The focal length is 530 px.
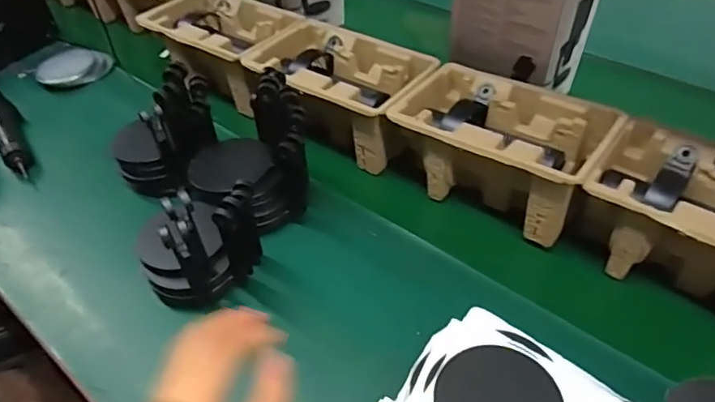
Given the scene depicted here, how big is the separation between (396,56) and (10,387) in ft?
4.151

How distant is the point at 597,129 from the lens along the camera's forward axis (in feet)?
1.912

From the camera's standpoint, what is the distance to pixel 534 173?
1.720 feet

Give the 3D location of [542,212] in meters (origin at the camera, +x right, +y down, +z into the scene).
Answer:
(0.194, 0.013, 0.554)

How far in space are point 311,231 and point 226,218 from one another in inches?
6.51

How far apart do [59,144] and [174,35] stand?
0.233m

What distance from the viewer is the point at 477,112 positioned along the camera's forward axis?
64.0 cm

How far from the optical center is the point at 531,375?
409mm

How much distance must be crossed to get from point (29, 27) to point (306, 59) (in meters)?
0.552

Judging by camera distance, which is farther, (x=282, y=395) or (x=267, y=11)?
(x=267, y=11)

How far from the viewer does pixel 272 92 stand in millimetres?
547

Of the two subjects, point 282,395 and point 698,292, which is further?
point 698,292

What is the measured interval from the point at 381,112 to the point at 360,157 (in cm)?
9.1

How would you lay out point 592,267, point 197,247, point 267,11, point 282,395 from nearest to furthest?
point 282,395
point 197,247
point 592,267
point 267,11

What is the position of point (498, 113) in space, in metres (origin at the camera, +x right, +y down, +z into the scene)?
(0.162, -0.101, 0.618)

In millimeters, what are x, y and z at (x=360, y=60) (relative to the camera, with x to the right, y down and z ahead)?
(4, -191, 729)

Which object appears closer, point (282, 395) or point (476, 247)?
point (282, 395)

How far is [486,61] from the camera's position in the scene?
0.739 m

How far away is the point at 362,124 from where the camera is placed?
0.638 m

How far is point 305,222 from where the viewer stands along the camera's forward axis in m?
0.624

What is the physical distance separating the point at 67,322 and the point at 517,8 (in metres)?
0.638

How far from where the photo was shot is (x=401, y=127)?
61.9cm

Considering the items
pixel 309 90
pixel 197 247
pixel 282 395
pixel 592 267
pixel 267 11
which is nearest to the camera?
pixel 282 395
